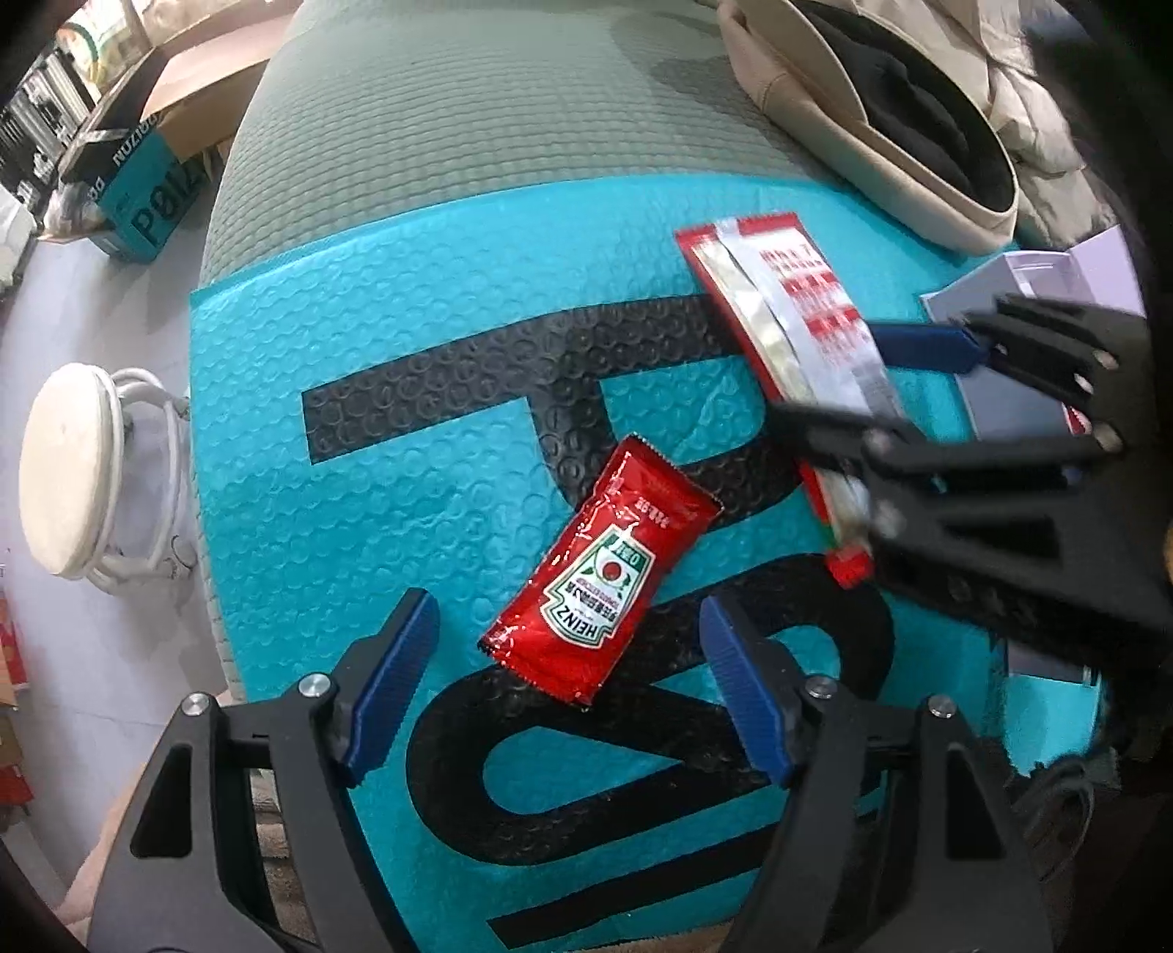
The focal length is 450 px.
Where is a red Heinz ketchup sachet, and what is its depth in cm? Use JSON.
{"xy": [572, 620], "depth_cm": 11.9}
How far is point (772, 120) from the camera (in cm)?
17.4
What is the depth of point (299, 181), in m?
0.134
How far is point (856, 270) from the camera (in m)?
0.165
